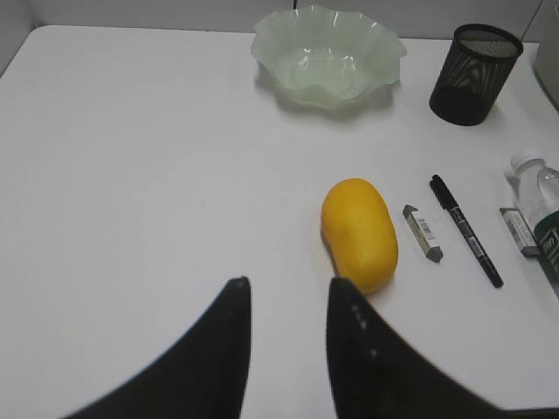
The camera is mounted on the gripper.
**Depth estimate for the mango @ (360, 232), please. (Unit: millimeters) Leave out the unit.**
376

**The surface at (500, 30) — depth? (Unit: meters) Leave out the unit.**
0.549

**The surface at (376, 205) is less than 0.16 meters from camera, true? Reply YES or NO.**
NO.

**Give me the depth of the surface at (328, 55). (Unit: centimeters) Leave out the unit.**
64.5

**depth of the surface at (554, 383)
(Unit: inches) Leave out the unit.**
13.8

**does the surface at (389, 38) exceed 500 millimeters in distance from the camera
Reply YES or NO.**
YES.

